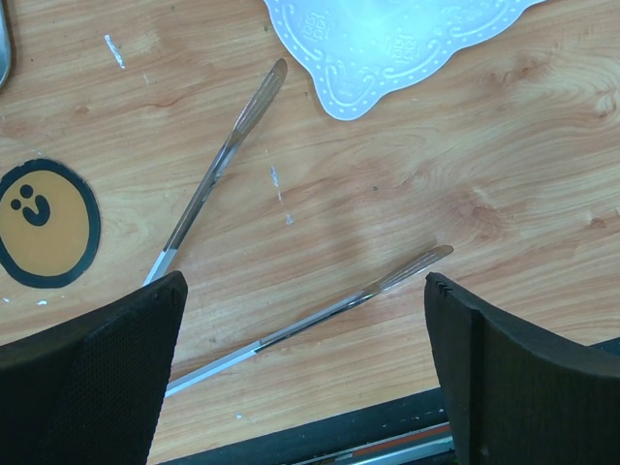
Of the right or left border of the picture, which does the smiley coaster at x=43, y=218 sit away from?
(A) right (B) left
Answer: A
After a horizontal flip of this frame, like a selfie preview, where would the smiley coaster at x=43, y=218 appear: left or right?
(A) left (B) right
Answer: B
